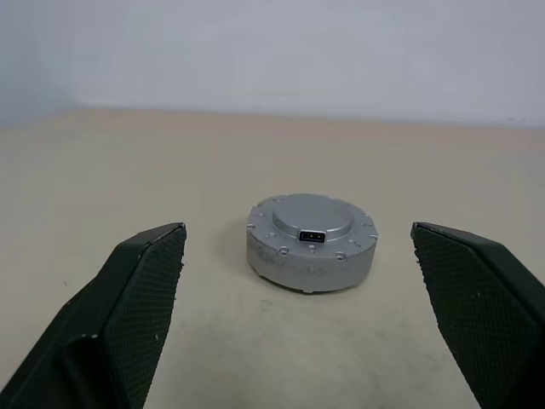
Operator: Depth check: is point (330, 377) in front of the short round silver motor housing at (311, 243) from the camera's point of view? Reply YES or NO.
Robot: YES
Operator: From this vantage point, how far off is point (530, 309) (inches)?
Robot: 2
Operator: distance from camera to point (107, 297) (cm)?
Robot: 6
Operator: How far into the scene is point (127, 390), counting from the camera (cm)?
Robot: 6
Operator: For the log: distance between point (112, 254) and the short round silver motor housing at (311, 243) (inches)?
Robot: 6
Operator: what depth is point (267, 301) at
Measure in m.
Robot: 0.20
